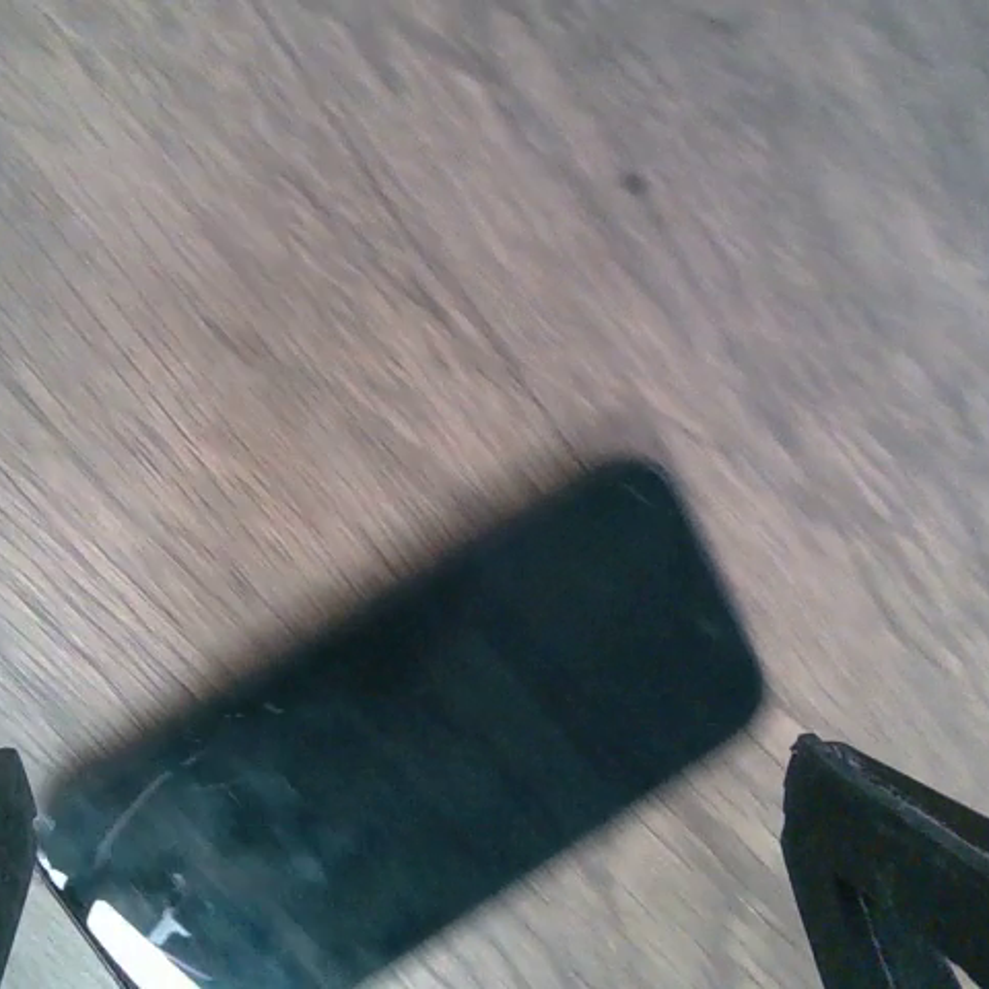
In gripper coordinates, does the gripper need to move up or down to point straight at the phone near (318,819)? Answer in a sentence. For pointing at the phone near (318,819), the required vertical shift in the gripper frame is down.
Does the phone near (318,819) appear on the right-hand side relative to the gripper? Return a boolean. False
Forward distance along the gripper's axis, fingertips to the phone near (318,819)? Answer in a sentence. Counting only the direction the gripper points, the phone near (318,819) is ahead of the jaw tips by 4.9 centimeters.
